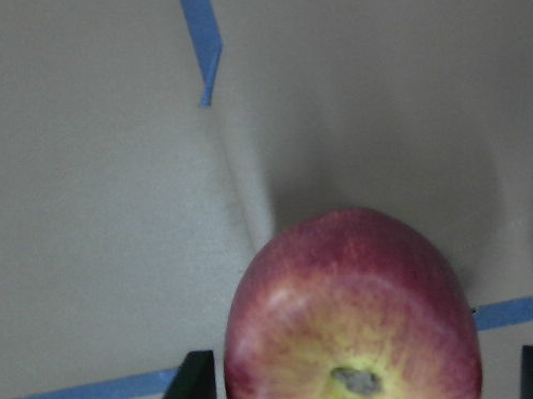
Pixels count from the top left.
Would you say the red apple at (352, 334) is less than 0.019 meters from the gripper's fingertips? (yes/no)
No
